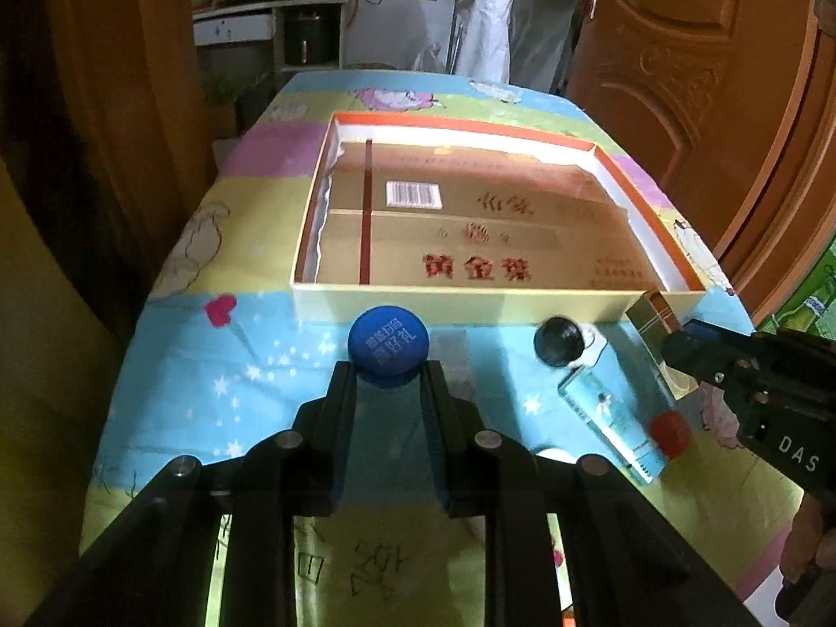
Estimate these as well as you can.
**Question:** The blue cap seen at (388, 341) less wide than 10 millimeters? Reply YES or NO.
**Answer:** NO

**Question:** what depth is the blue cap seen at (388, 341) at
I need it in mm. Roughly is fine.
**Answer:** Estimated at 122 millimeters.

